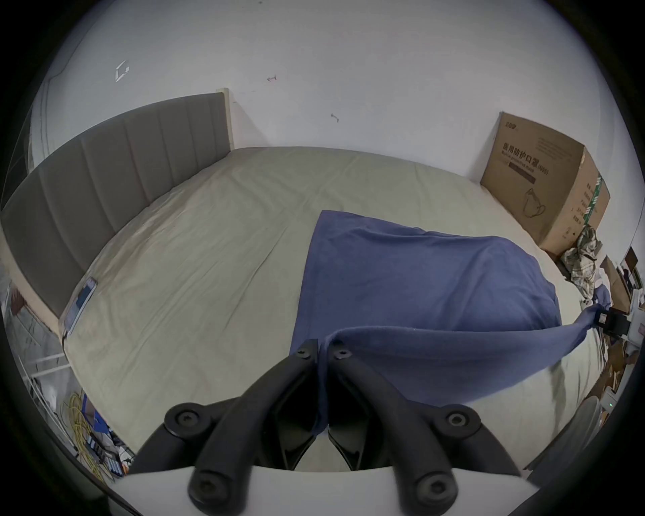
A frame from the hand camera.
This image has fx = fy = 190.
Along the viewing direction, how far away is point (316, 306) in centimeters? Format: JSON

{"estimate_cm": 25.1}

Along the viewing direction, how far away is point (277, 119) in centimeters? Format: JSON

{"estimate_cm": 82.2}

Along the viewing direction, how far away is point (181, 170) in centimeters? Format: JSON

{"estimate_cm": 58.0}

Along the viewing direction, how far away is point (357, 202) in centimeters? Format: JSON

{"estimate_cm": 45.8}

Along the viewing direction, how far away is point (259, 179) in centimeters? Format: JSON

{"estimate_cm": 54.7}

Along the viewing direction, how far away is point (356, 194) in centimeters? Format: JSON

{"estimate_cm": 48.8}

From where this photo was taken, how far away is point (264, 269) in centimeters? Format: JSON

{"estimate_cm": 29.3}

